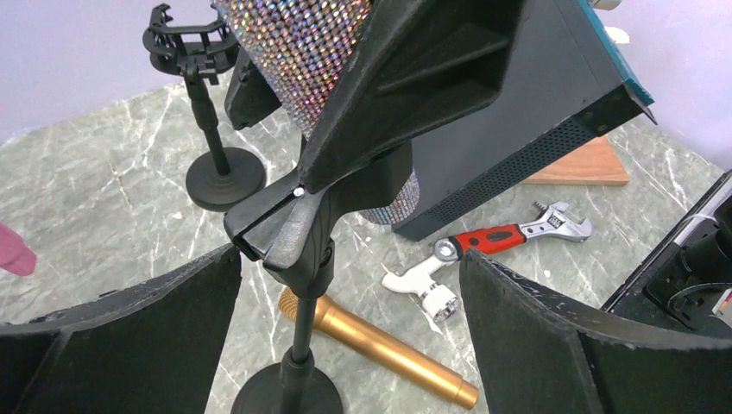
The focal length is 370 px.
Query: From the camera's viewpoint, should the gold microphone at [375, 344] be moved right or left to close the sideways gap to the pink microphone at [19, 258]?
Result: Left.
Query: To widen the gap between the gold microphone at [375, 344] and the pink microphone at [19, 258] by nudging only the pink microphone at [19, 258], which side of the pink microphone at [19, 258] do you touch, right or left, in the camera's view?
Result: Right.
